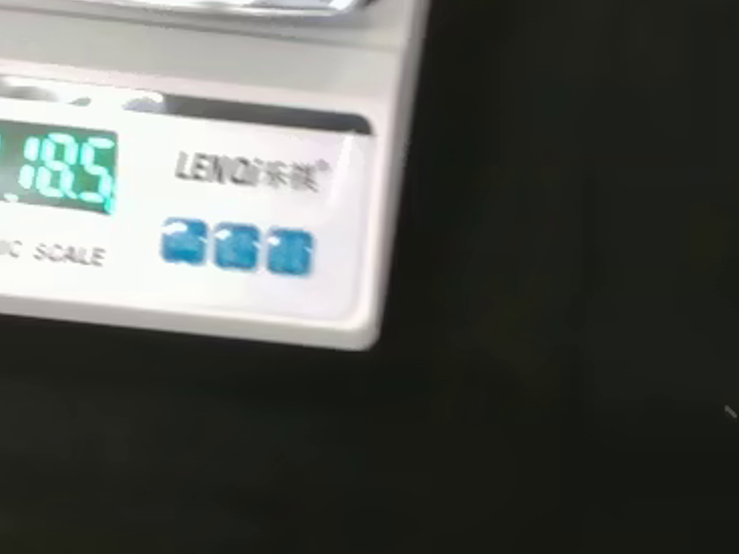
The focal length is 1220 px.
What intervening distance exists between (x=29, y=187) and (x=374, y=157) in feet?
0.34

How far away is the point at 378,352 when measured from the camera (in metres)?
0.40

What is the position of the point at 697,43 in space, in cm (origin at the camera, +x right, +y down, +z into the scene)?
(11.5, -8.2, 42.5)

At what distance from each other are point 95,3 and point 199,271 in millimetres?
84

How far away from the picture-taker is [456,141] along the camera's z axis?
42.4 cm

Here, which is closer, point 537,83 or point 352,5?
point 352,5

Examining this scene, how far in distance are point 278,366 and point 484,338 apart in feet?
0.23

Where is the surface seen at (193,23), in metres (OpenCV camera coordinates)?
(-0.053, -0.077, 0.373)

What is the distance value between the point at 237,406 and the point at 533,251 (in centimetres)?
11.0

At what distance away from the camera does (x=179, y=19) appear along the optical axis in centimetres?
37.3

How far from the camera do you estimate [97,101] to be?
0.37 meters

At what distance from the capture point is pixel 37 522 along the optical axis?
39.6 cm

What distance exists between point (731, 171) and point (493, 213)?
83mm

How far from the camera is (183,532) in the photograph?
0.39 metres

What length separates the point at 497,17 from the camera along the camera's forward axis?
1.427ft

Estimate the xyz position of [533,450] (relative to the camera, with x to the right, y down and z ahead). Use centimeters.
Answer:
(5.2, 5.6, 39.0)

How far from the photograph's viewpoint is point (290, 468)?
1.298 feet

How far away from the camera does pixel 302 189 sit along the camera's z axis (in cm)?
36.9

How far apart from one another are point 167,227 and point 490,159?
0.12 m
